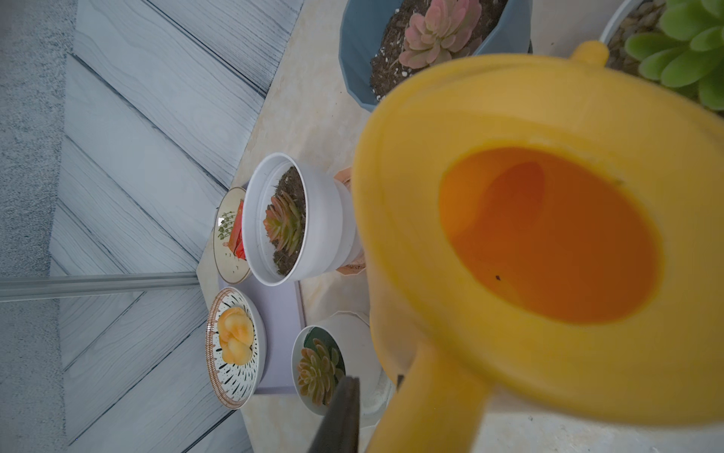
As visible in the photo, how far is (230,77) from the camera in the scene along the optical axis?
48.3cm

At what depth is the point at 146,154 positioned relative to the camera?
1.606ft

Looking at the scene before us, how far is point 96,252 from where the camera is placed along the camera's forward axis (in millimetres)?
547

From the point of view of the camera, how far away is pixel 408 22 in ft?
0.695

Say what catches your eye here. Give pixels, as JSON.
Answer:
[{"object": "yellow watering can", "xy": [549, 235]}]

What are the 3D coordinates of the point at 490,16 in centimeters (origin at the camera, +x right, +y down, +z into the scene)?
(8.1, -14.0, 16.9)

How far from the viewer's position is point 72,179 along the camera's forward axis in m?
0.455

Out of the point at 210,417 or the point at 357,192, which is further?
the point at 210,417

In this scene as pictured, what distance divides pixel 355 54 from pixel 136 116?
466 millimetres

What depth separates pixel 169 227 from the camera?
600 mm

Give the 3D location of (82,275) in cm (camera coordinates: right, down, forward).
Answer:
(-63.5, 7.1, 55.7)

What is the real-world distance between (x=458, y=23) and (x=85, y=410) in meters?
0.729

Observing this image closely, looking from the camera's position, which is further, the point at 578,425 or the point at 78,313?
the point at 78,313

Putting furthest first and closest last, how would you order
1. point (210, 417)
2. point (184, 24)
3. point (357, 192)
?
point (210, 417) → point (184, 24) → point (357, 192)

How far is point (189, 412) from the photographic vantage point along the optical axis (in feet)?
1.640

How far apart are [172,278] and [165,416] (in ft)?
1.036

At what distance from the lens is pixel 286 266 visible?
0.961ft

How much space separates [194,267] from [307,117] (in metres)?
0.548
